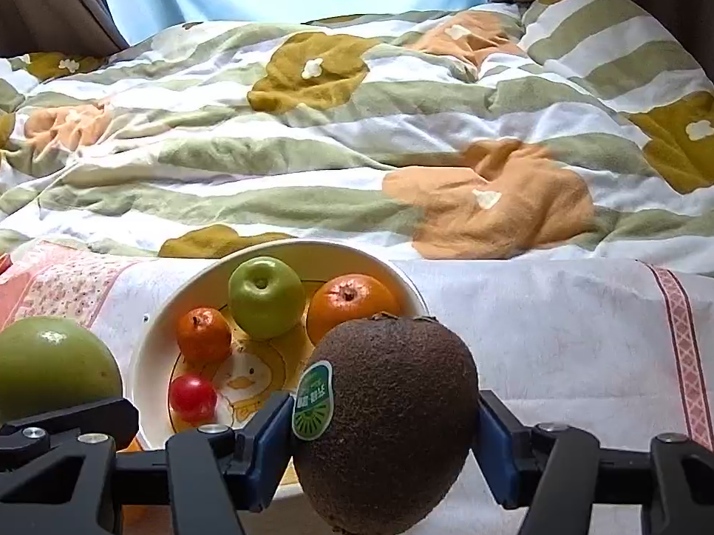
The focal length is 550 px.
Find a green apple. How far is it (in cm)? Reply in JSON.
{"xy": [265, 290], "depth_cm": 34.6}
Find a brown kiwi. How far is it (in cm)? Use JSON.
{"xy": [392, 446], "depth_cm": 11.4}
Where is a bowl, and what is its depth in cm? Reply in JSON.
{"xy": [257, 370], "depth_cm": 35.7}
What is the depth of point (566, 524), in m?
0.065
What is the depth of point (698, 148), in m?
0.700
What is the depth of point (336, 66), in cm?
94.8
